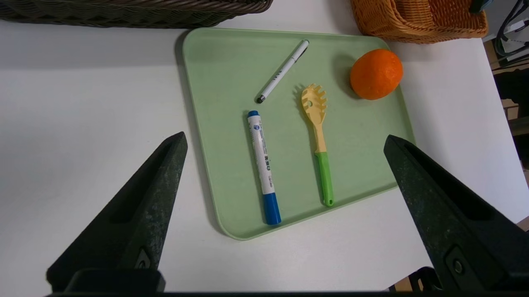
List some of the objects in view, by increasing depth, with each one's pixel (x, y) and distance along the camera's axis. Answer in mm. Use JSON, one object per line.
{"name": "blue marker", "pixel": [272, 215], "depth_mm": 326}
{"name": "green tray", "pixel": [226, 69], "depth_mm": 350}
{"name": "green pasta spoon", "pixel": [313, 101], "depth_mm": 387}
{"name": "orange fruit", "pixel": [375, 75], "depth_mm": 389}
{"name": "white pen", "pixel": [301, 49], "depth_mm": 402}
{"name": "brown wicker basket", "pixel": [416, 21], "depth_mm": 559}

